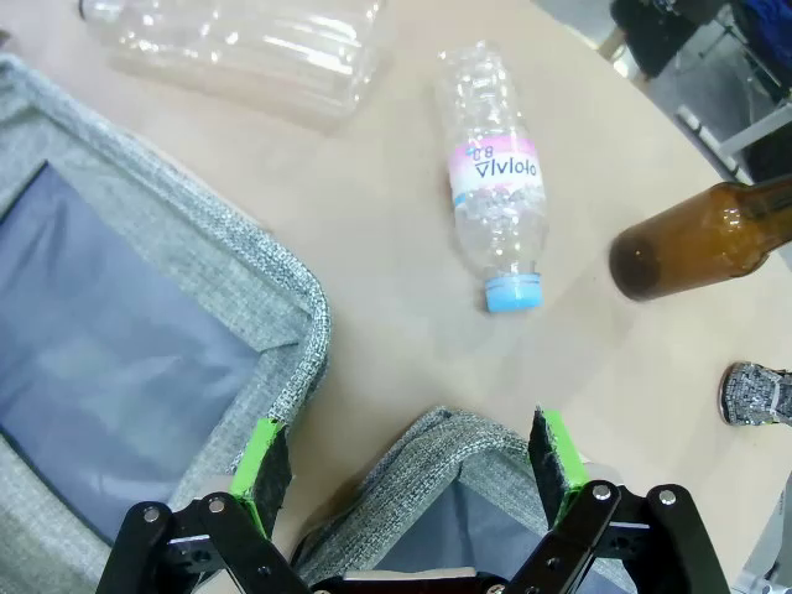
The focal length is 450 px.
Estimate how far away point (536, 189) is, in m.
0.23
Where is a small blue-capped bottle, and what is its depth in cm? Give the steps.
Position in the image: (495, 186)
Edge pixels: (449, 183), (540, 170)
Apparent span = sqrt((540 - 449)**2 + (183 - 170)**2) = 92 px
True span ~ 5.2 cm
Depth = focal length * true span / apparent span = 450 * 5.2 / 92 = 25.4 cm
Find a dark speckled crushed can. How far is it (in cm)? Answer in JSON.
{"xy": [755, 394], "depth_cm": 26.4}
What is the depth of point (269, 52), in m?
0.28
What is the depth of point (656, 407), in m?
0.29
